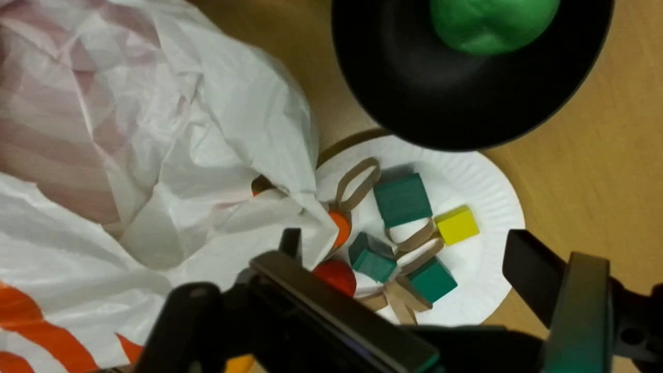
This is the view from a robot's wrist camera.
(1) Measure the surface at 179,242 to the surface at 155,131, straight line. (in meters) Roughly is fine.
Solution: Roughly 0.10 meters.
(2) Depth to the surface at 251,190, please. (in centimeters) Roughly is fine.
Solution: Around 28 centimeters.
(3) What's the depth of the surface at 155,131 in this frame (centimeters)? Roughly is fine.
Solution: 31 centimeters, roughly.
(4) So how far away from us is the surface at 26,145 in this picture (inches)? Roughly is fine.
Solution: It's about 12 inches away.
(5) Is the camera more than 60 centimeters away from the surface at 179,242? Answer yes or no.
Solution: No
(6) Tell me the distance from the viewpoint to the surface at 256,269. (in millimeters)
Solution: The camera is 113 millimeters from the surface at 256,269.
